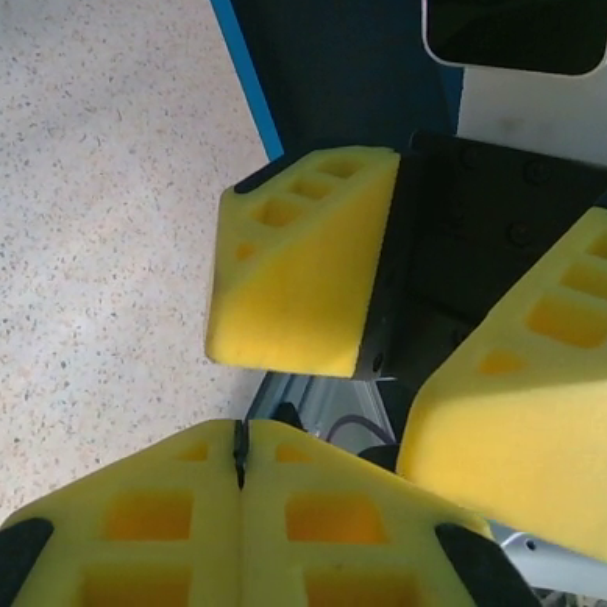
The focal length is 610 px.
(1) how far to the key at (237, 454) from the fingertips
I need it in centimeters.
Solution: 1.7
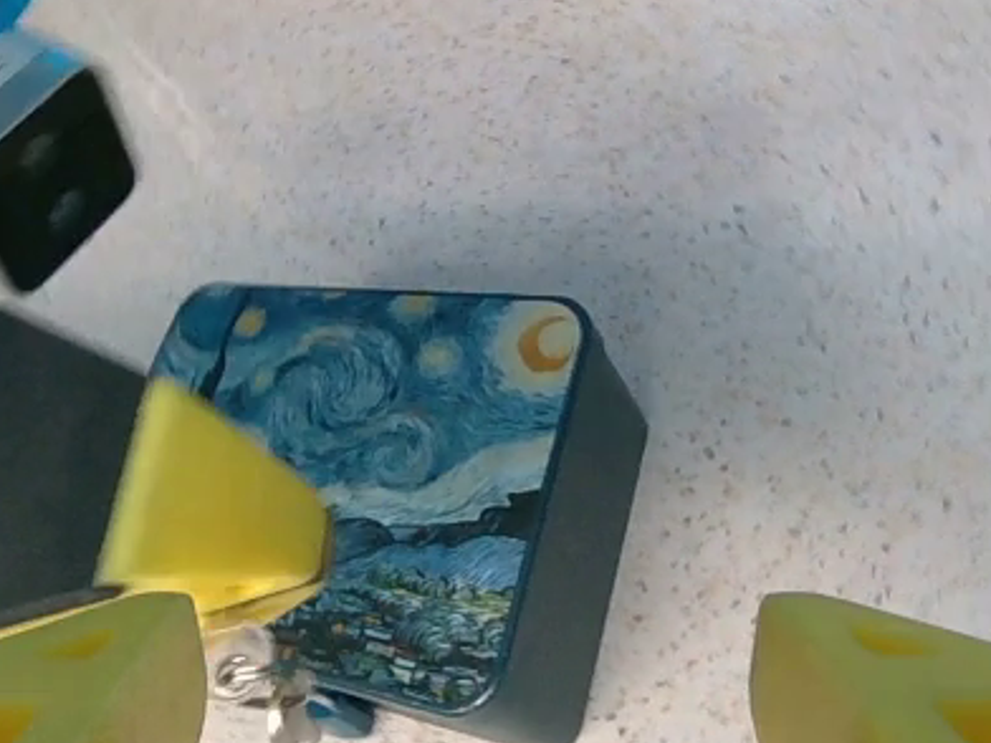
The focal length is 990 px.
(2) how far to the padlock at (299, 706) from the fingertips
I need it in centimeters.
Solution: 25.5
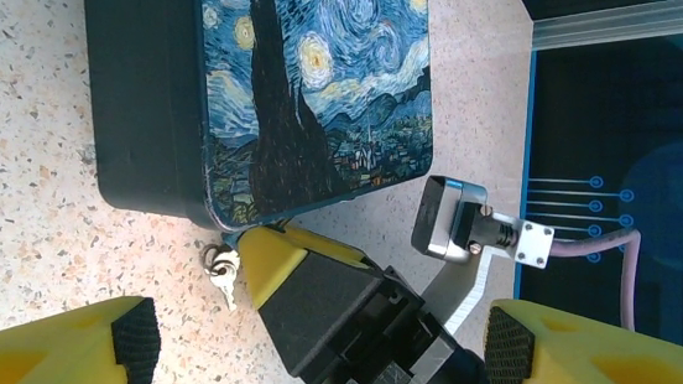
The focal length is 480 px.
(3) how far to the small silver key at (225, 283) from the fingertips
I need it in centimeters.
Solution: 17.1
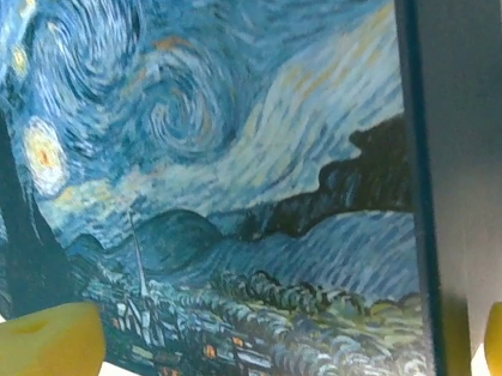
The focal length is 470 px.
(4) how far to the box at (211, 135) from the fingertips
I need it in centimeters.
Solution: 4.1
